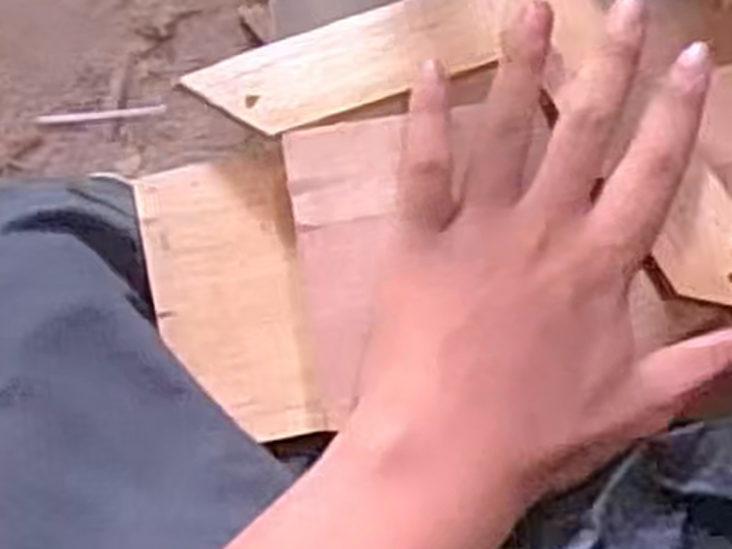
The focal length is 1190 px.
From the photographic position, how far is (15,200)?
447 mm

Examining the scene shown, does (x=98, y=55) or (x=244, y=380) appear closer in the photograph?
(x=244, y=380)

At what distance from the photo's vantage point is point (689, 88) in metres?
0.432

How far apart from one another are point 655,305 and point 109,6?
572mm

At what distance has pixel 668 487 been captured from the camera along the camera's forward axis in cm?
41.7

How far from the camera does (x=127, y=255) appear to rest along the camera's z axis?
0.456m

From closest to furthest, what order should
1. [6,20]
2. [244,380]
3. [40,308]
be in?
[40,308], [244,380], [6,20]

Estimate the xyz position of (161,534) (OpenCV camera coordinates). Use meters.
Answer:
(-0.068, 0.086, 0.394)

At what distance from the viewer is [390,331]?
0.402 m

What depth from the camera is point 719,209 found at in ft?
1.433

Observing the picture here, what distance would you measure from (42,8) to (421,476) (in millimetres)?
620

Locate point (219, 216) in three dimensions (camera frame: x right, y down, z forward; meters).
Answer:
(-0.057, -0.022, 0.459)

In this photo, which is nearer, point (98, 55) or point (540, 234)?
point (540, 234)

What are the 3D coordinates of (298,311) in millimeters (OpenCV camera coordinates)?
(-27, 14, 463)

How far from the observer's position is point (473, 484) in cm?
37.5

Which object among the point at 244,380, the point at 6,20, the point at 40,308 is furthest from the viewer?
the point at 6,20

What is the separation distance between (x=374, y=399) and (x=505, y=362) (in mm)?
44

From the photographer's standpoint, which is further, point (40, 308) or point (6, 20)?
point (6, 20)

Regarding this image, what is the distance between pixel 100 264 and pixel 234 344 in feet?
0.200

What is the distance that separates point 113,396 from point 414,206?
0.122 meters

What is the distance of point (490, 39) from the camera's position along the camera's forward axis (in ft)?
1.479

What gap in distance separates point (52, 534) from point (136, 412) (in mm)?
50

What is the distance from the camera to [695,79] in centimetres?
43.1
